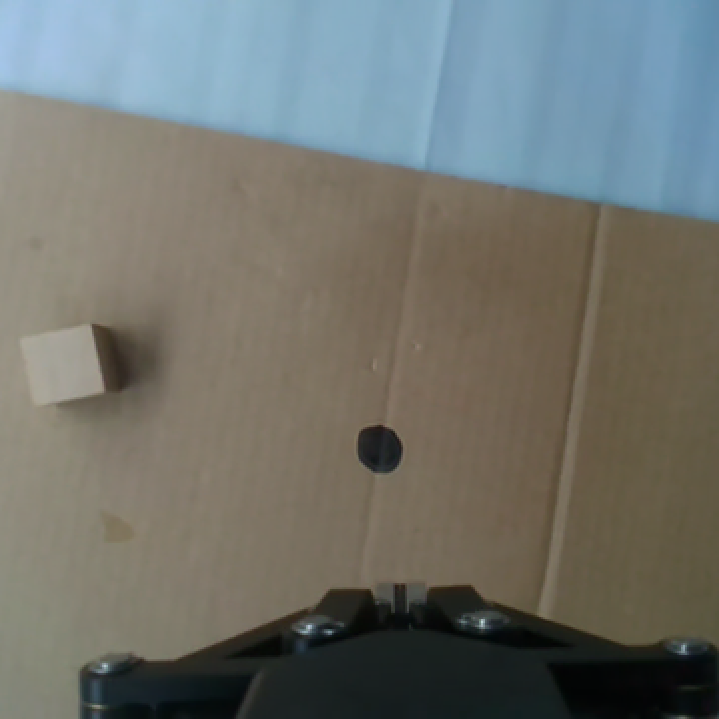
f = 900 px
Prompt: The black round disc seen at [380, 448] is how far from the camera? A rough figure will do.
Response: The depth of the black round disc seen at [380, 448] is 422 millimeters.

